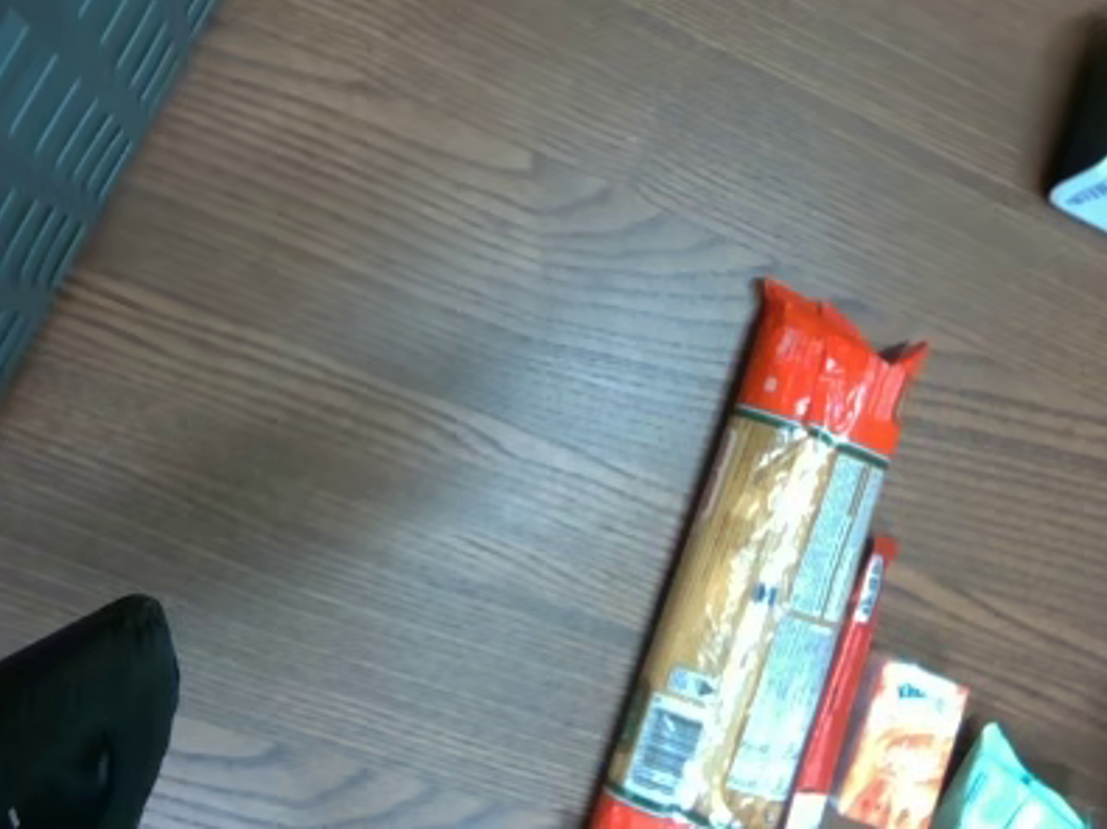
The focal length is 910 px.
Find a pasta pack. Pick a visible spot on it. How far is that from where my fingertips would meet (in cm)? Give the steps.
Where the fingertips would meet: pixel (632, 647), depth ~ 9.5 cm
Pasta pack: pixel (732, 676), depth ~ 40.9 cm
Ahead = object depth - fingertip depth = 40.9 - 9.5 = 31.4 cm
Right of the fingertips ~ 4.2 cm
Down from the fingertips ~ 12.4 cm
Distance = sqrt(ahead**2 + right**2 + down**2) = sqrt(31.4**2 + 4.2**2 + 12.4**2) = 34.0 cm
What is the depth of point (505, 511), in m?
0.42
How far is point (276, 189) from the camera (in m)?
0.40
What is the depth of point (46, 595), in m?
0.37
